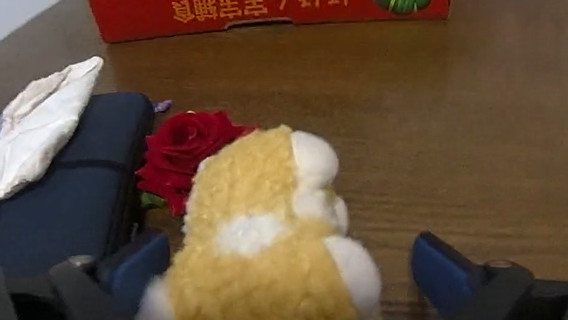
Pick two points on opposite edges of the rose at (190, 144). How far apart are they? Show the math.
Real size ≈ 5.0 cm
Edge pixels: (150, 193), (219, 110)
Size in the image = √((219 - 150)² + (193 - 110)²) = 108 px
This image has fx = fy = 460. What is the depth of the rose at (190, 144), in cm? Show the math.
Depth = focal length × real size / size in the image = 460 × 5.0 / 108 = 21.3 cm
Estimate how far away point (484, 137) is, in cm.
22.7
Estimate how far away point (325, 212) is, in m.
0.12
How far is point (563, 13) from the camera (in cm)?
34.5
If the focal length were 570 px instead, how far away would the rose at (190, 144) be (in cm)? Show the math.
Depth = focal length × real size / size in the image = 570 × 5.0 / 108 = 26.4 cm
